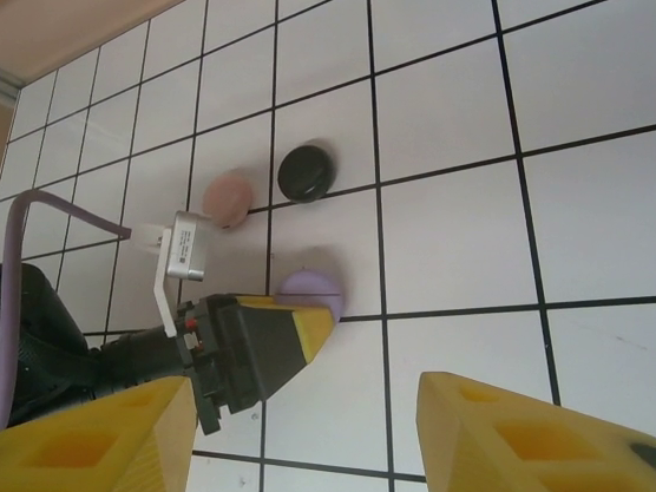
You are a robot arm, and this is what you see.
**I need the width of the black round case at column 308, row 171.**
50 millimetres

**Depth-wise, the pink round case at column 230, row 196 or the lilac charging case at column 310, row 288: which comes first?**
the lilac charging case

